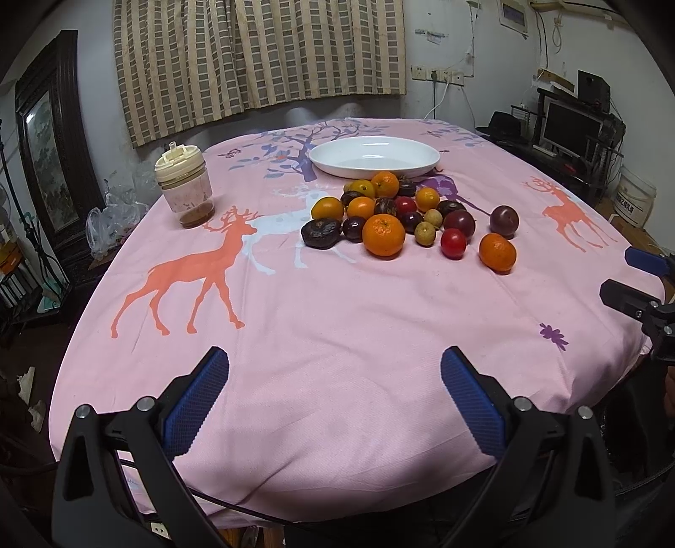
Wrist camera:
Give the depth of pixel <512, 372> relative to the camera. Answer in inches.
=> 5.6
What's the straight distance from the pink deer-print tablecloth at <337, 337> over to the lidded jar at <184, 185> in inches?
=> 12.0
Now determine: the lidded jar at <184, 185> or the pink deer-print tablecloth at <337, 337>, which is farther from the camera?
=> lidded jar
